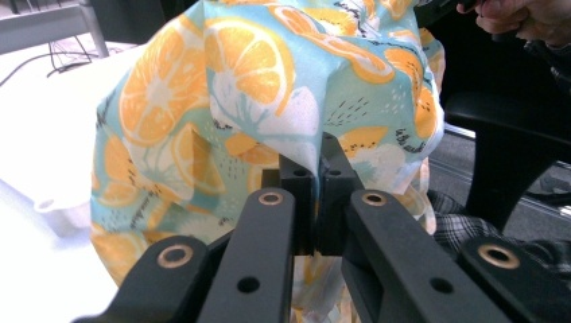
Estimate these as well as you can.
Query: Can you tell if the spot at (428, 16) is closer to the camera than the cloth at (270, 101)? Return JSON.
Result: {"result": false}
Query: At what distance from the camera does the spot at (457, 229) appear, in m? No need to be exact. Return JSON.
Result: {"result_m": 0.38}
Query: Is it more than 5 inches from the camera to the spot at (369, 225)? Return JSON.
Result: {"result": false}
